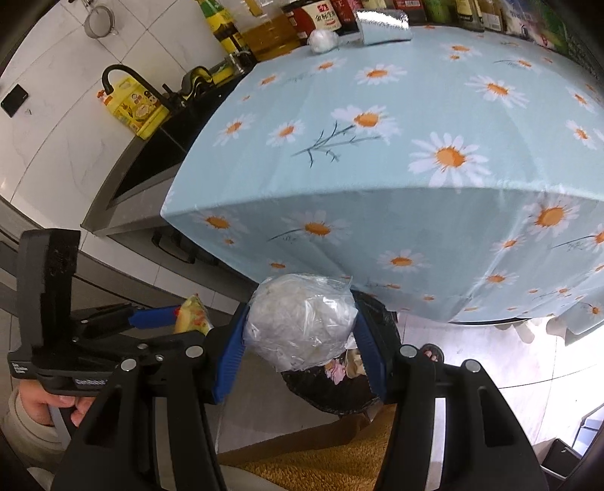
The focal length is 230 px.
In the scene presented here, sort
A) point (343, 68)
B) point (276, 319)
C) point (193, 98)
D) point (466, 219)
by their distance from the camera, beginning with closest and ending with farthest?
point (276, 319) < point (466, 219) < point (343, 68) < point (193, 98)

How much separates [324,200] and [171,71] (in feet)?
2.523

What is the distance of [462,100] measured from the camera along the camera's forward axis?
0.415 ft

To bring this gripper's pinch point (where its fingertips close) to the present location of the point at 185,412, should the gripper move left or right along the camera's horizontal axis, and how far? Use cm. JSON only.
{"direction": "left", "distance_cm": 3.2}

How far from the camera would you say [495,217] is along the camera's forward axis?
117mm

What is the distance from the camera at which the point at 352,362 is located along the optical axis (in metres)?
0.439

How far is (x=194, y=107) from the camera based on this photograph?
0.493 meters

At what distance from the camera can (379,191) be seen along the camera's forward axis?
0.134 metres

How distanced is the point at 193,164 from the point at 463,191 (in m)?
0.282

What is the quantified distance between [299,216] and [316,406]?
37.4 centimetres

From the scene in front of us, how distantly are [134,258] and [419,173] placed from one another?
78.5 centimetres

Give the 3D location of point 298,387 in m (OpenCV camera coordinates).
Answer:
(-0.002, 0.272, 0.404)

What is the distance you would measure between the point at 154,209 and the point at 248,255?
0.482 feet

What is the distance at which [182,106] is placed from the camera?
516mm

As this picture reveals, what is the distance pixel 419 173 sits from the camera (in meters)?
0.120

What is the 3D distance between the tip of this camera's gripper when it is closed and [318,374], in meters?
0.415

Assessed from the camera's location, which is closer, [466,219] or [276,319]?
[276,319]

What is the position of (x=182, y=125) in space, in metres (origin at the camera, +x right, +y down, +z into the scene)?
(-0.349, -0.375, 0.559)

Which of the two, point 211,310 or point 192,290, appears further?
point 211,310

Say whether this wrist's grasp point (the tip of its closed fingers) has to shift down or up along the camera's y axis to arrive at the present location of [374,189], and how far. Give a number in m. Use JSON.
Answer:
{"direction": "up", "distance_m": 0.074}

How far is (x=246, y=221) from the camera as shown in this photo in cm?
21.4

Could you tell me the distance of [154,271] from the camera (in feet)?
2.268

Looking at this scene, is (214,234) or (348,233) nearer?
(348,233)

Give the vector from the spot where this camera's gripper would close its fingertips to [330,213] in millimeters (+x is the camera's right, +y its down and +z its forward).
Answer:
(22, -64, 44)

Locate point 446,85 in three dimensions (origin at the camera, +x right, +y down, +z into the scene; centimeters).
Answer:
(13.7, -15.4, 14.1)

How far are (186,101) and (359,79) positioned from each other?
54.7 centimetres

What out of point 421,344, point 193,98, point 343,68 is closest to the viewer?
point 343,68
